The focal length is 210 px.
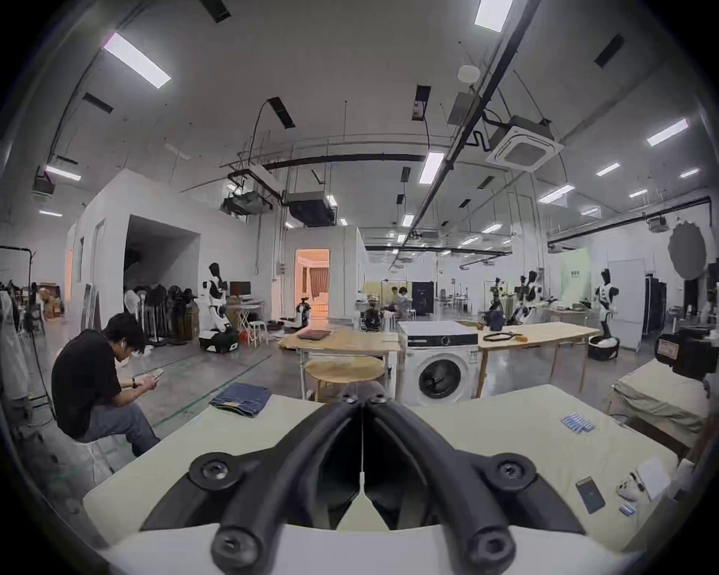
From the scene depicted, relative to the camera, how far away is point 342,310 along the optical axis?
21.413ft

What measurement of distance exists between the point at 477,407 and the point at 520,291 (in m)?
4.87

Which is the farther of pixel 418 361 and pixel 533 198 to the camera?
pixel 533 198

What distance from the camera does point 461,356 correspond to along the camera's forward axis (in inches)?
58.09

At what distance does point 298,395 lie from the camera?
2.06 metres

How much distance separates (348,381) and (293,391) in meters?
0.94

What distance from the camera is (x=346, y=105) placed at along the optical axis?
146.88 inches

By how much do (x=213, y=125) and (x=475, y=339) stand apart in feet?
22.73

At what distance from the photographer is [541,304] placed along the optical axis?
334.9 cm

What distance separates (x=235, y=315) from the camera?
4177 mm

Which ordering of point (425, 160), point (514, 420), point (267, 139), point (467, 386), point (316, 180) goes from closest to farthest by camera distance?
1. point (514, 420)
2. point (467, 386)
3. point (425, 160)
4. point (267, 139)
5. point (316, 180)

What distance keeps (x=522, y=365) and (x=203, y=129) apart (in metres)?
8.81

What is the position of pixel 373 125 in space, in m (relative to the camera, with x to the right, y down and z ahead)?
(0.343, -4.182, 4.439)

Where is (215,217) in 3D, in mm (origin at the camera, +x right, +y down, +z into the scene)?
(-3643, -1797, 4430)

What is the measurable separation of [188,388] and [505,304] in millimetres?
7875

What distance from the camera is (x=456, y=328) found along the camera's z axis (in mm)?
1669

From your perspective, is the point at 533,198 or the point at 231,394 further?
the point at 533,198

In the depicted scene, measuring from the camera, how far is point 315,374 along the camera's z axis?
1.74 m

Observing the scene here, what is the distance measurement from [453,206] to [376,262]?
15.452 ft

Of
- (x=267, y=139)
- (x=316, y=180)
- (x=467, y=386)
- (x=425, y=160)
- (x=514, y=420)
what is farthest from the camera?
(x=316, y=180)

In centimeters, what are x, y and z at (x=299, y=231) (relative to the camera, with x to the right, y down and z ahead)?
(-196.6, -184.6, 666.9)

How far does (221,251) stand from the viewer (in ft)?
15.42

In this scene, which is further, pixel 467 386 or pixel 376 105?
pixel 376 105
